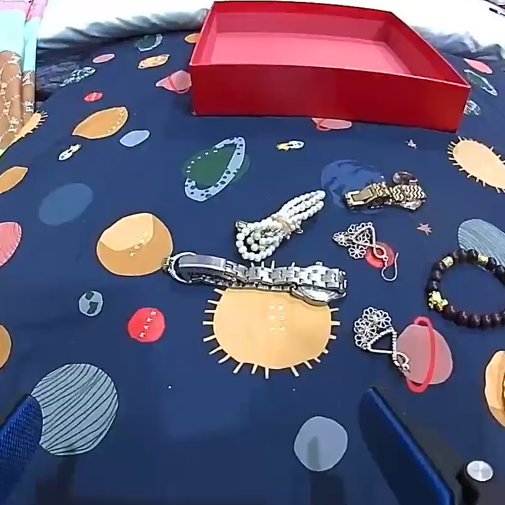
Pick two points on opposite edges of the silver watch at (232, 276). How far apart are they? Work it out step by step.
Real span ~ 9.7 cm
Edges: (168, 271), (346, 286)
Span in the image = sqrt((346 - 168)**2 + (286 - 271)**2) = 179 px
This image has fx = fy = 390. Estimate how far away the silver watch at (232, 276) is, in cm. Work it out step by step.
Depth = focal length * real span / span in the image = 390 * 9.7 / 179 = 21.1 cm
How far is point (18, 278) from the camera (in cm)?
22.5
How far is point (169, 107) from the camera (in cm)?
32.6
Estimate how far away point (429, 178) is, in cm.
24.5
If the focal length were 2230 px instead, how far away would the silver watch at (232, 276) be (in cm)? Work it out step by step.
Depth = focal length * real span / span in the image = 2230 * 9.7 / 179 = 120.8 cm
